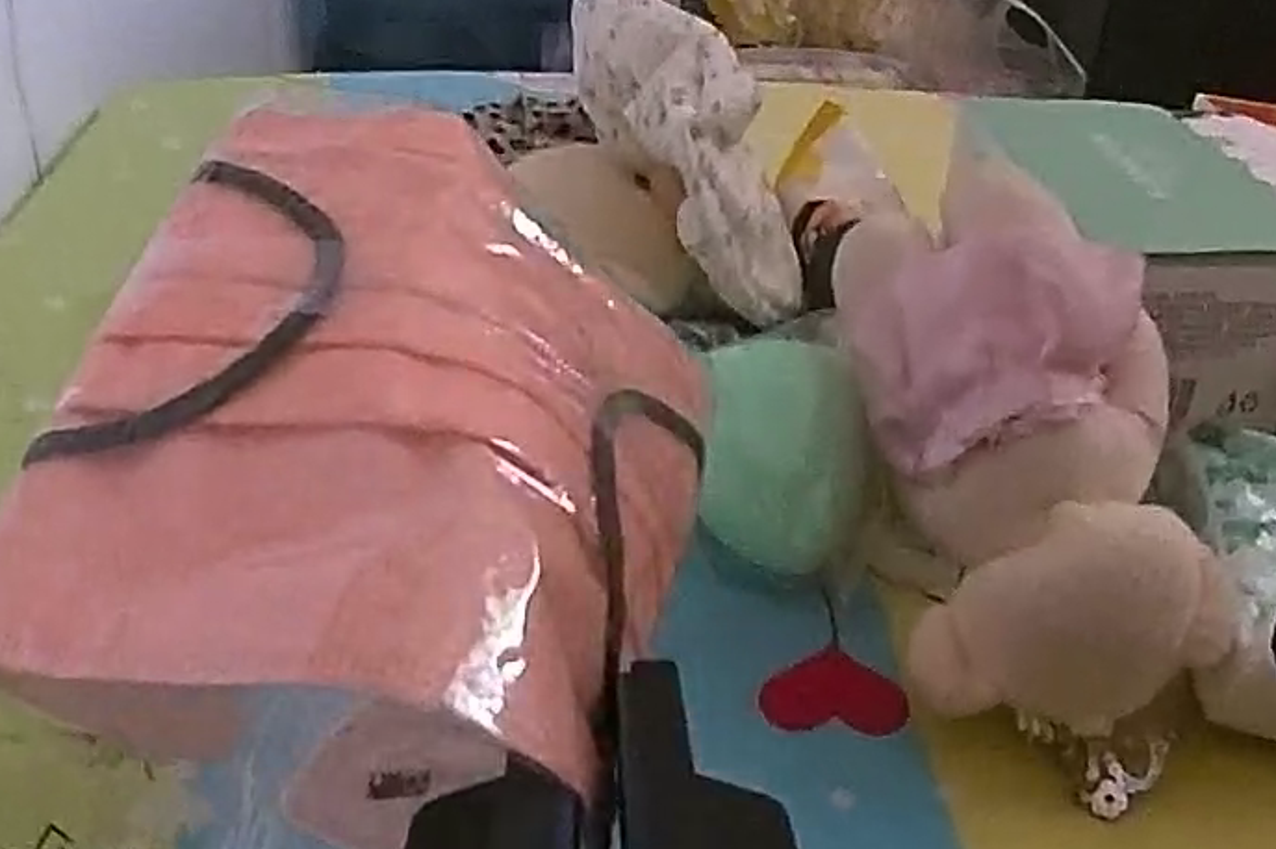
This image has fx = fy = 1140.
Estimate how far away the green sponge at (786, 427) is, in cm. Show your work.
Real size ≈ 4.5 cm
Opposite edges: (780, 573), (791, 338)
Size in the image = √((791 - 780)² + (573 - 338)²) = 235 px
Distance from the camera = focal length × real size / size in the image = 1140 × 4.5 / 235 = 21.8 cm
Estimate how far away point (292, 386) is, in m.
0.116
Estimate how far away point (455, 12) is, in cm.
92.9
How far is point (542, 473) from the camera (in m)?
0.112
